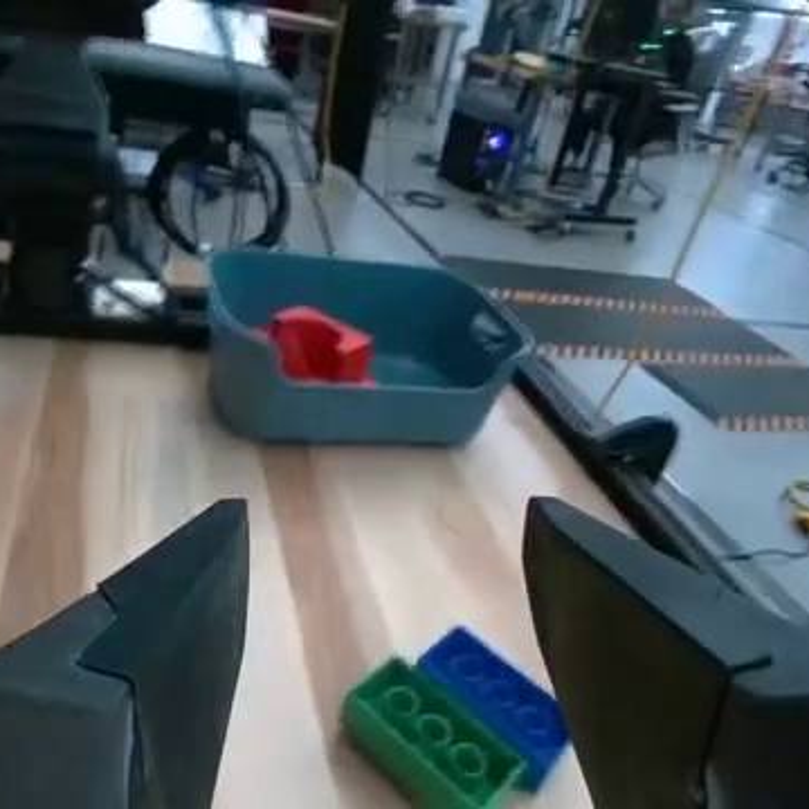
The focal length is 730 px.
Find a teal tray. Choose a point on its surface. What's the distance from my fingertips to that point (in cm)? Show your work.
Where the fingertips would meet: at (382, 533), depth ≈ 10.9 cm
Teal tray: at (358, 394), depth ≈ 44.9 cm
Ahead = object depth - fingertip depth = 44.9 - 10.9 = 34.0 cm
Right of the fingertips ≈ 1.8 cm
Down from the fingertips ≈ -2.8 cm
Distance = √(ahead² + right² + down²) = √(34.0² + 1.8² + (-2.8)²) = 34.2 cm
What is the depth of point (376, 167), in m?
5.430
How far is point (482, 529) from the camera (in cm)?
42.6
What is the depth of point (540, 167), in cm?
524.3
